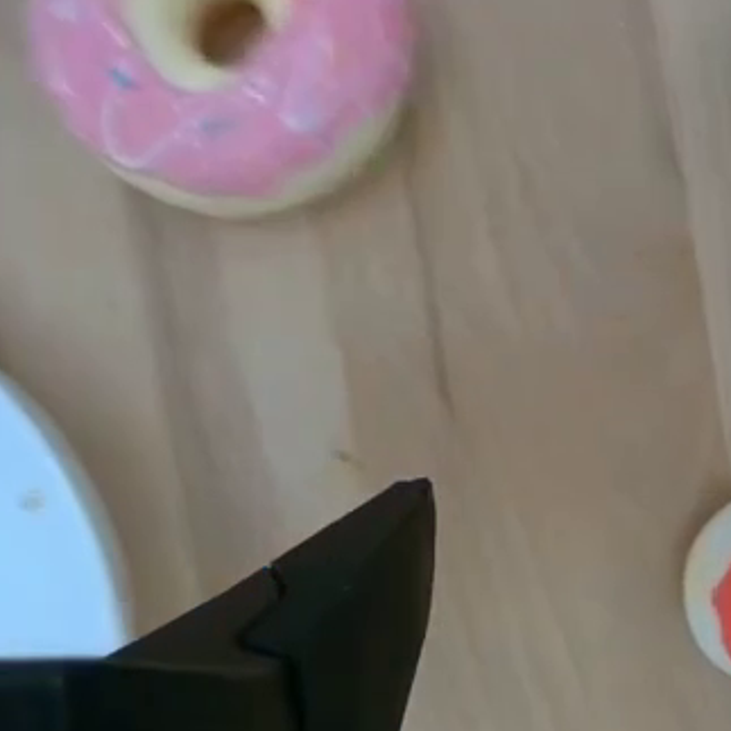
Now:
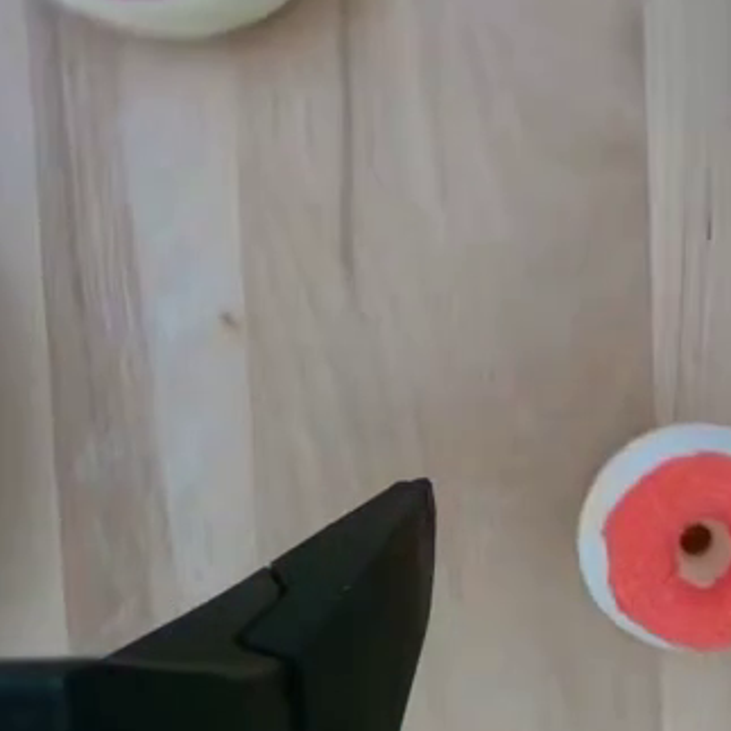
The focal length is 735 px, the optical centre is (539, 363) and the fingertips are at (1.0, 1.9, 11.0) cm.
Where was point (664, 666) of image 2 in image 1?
out of view
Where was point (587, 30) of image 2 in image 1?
[627, 154]
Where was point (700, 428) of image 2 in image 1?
out of view
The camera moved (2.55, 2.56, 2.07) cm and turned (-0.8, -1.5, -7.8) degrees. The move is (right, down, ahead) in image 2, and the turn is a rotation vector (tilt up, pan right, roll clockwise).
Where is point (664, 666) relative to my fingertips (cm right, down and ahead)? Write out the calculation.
In image 1: out of view, so can't triangulate
Estimated depth ≈ 18.5 cm
Right of the camera = (x − centre x) × depth ÷ focal length = (664 − 539) × 18.5 ÷ 735 = 3.1 cm
Down from the camera = (y − centre y) × depth ÷ focal length = (666 − 363) × 18.5 ÷ 735 = 7.6 cm
Offset = (right, down, depth) − fingertips = (3.1, 7.6, 18.5) − (1.0, 1.9, 11.0) = (2.1, 5.7, 7.5) cm
If I closed now, would that point be between the fingertips? no
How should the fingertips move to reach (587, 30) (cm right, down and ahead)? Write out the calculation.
In image 1: (627, 154)
Lens distortion: small
Corrected for the turn = (627, 154) rotated by (0.8, 1.5, 7.8) degrees = (675, 157)
Shift in y = 157 − 30 = 127 px
Pixels from centre = 157 − 363 = -206 px
Depth = (focal length × move down − pixels from centre × move ahead) ÷ shift = (735 × 2.56 − (-206) × 2.07) ÷ 127 = (1881.6 − (-426.42)) ÷ 127 = 2308.02 ÷ 127 = 18.2 cm
Right of the camera = (x − centre x) × depth ÷ focal length = (587 − 539) × 18.2 ÷ 735 = 1.2 cm
Down from the camera = (y − centre y) × depth ÷ focal length = (30 − 363) × 18.2 ÷ 735 = -8.2 cm
Offset = (right, down, depth) − fingertips = (1.2, -8.2, 18.2) − (1.0, 1.9, 11.0) = (0.2, -10.1, 7.2) cm
If I closed now, would that point be between the fingertips? no
